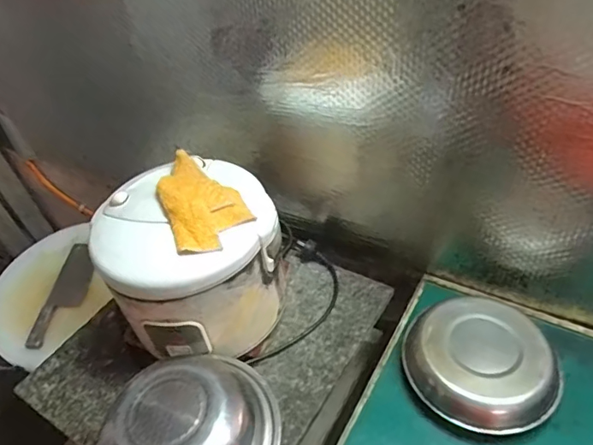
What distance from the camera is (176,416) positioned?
55.6cm

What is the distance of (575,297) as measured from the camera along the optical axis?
0.737 meters

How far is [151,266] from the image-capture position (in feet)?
2.011

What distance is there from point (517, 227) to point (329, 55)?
36.9 centimetres

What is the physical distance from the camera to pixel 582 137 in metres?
0.587

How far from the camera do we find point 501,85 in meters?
0.599

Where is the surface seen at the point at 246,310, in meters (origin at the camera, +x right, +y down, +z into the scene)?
(-0.072, 0.124, 0.689)

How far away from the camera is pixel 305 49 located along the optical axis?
2.325 feet

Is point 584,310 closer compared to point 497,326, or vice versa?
point 497,326

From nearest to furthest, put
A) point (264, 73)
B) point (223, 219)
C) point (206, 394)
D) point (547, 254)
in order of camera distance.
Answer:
point (206, 394)
point (223, 219)
point (547, 254)
point (264, 73)

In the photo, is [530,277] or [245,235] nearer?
[245,235]

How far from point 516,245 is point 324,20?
430 mm

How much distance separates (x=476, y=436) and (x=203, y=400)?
36.0cm

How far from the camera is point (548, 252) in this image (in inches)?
27.95

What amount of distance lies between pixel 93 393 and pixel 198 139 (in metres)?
0.504

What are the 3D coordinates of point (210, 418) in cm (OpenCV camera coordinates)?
(-9.8, 22.1, 55.0)

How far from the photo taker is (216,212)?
25.31 inches

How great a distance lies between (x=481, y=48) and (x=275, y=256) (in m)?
0.384

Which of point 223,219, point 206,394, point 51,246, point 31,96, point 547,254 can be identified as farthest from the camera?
point 31,96

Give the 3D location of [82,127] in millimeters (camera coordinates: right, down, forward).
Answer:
(-617, -275, 1402)

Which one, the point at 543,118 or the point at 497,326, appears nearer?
the point at 543,118

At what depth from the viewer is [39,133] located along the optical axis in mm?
1344

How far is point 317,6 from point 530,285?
527 mm
